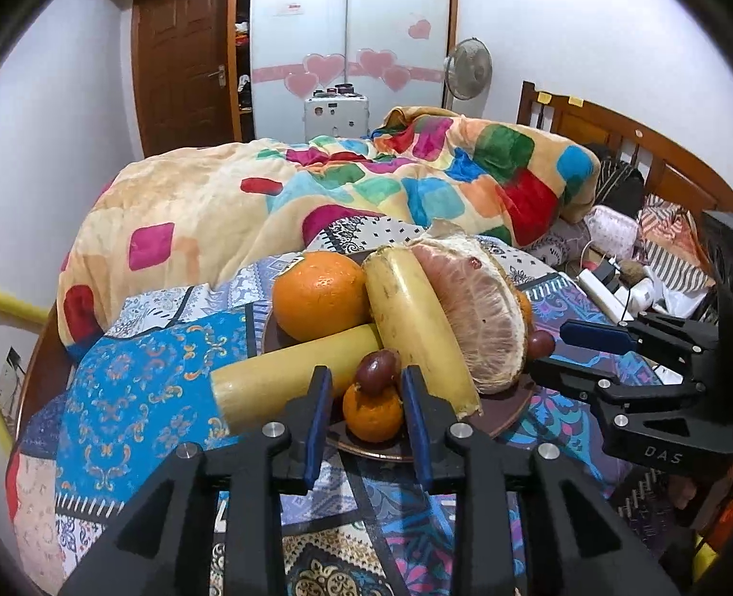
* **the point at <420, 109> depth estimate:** 34.6 inches
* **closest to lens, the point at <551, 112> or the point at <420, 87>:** The point at <551, 112>
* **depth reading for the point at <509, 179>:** 22.5 inches
